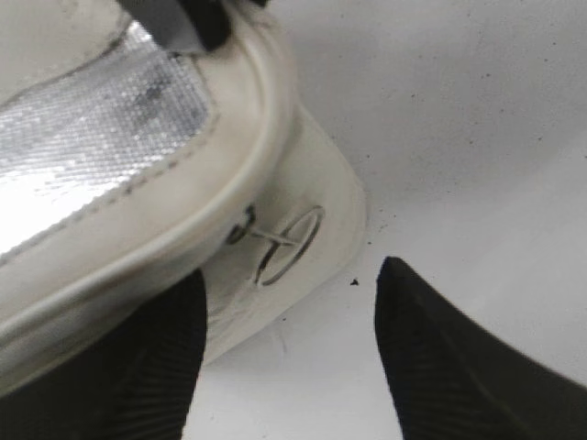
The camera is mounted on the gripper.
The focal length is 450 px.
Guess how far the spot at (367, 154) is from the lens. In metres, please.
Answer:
0.206 metres
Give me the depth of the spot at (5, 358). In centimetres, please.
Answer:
8.4 centimetres
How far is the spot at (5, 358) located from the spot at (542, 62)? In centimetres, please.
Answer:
21.0 centimetres
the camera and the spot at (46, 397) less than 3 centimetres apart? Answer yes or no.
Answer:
No
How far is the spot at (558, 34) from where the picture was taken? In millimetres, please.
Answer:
192 millimetres
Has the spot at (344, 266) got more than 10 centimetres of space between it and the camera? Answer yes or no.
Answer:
Yes
